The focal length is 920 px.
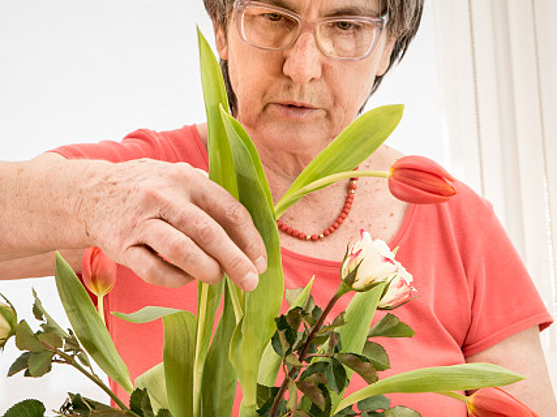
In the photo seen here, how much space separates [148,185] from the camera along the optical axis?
65 centimetres

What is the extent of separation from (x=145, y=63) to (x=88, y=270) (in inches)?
55.8

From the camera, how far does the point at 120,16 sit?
2.11 meters

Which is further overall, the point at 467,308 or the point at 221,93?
the point at 467,308

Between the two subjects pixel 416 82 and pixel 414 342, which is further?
pixel 416 82

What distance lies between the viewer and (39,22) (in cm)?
212

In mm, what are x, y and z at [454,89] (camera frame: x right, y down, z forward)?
(391, -265, 2040)

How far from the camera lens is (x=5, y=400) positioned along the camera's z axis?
6.50 ft

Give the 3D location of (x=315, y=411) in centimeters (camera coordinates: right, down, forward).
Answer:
(3, 14, 63)

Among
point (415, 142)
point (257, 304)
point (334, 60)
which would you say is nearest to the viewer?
point (257, 304)

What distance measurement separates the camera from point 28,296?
2.00 m

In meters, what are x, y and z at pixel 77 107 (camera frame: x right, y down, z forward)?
(-0.45, -0.23, 2.09)

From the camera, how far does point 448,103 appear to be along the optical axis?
6.69 feet

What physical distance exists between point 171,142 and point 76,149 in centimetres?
17

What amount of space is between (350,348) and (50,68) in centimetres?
159

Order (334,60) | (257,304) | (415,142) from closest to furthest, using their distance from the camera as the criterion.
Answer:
(257,304), (334,60), (415,142)

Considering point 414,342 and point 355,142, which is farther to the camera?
point 414,342

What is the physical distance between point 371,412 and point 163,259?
0.18m

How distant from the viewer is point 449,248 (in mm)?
1209

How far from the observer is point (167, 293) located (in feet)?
3.47

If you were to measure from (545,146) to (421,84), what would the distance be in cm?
31

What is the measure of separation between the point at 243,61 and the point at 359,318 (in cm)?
46

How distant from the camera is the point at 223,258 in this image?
0.60 meters
